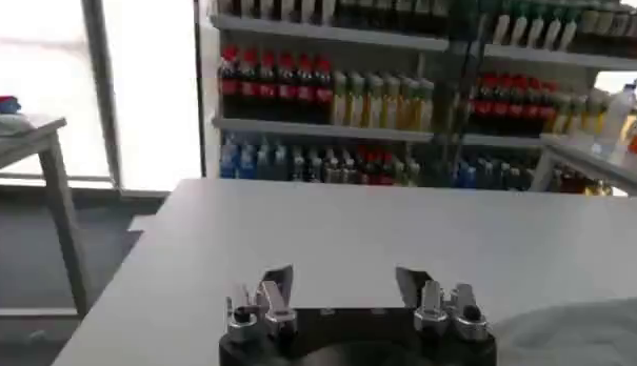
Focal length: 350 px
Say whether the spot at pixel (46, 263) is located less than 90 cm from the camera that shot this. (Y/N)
N

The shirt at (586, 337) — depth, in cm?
35.6

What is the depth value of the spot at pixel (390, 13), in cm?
132.0

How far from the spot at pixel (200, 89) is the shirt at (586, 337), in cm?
119.8

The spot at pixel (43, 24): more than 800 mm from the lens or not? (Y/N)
Y

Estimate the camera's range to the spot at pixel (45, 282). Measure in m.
1.469

